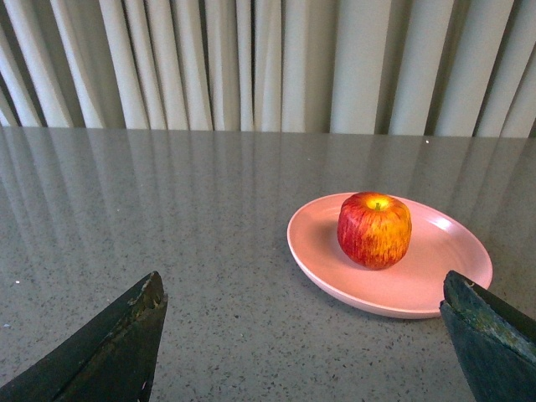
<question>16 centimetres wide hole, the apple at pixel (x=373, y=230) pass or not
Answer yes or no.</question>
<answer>Yes.</answer>
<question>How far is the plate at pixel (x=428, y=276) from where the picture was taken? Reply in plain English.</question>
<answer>In camera coordinates, the plate at pixel (x=428, y=276) has a depth of 32.4 centimetres.</answer>
